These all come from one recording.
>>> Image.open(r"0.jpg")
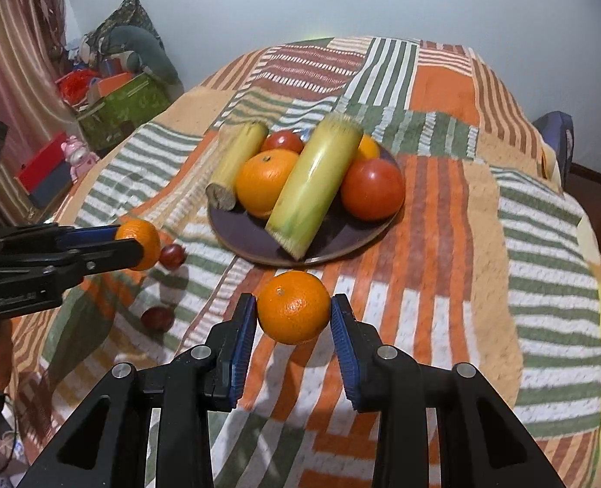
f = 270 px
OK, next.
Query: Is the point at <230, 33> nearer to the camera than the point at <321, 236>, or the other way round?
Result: the point at <321, 236>
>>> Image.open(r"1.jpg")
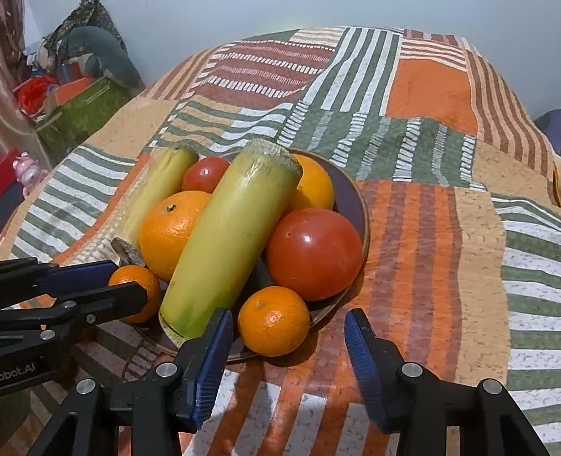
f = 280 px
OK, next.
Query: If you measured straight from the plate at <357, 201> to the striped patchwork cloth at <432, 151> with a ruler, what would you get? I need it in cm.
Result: 14.5 cm
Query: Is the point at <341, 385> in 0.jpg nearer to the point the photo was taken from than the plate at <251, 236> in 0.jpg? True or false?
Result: true
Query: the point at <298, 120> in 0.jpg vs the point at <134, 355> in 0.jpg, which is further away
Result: the point at <298, 120> in 0.jpg
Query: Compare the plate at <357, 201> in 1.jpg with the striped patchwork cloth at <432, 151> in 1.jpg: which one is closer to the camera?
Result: the plate
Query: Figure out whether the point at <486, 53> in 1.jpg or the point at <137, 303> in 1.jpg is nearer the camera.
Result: the point at <137, 303> in 1.jpg
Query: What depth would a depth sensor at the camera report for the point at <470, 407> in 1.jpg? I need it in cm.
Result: 5.6 cm
